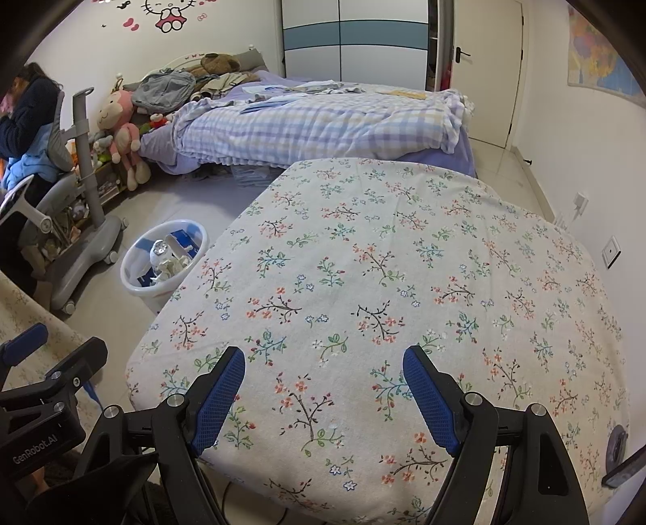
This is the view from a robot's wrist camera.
Which is further off, the floral tablecloth located at 403,263 or the spot at 355,77?
a) the floral tablecloth located at 403,263
b) the spot at 355,77
-> b
What's nearer the camera in this picture, the spot at 166,346 or the spot at 389,128?
a) the spot at 389,128
b) the spot at 166,346
-> b
Work out whether the spot at 463,147 or the spot at 313,481 is the more distant one.
a) the spot at 313,481
b) the spot at 463,147
-> b
What's the straight distance from the floral tablecloth located at 403,263 over to the spot at 463,147?
a) 408 millimetres
b) 188 millimetres
c) 86 millimetres
d) 887 millimetres
-> a
Any idea how far the spot at 389,128 is from the spot at 355,77?
a) 4397 millimetres
b) 2180 millimetres
-> b
Taking 200 millimetres as the threshold, is the spot at 445,202 beyond it from the camera?
a) Yes
b) No
-> a
depth of the spot at 365,194
a) 425 millimetres
b) 900 millimetres
-> a
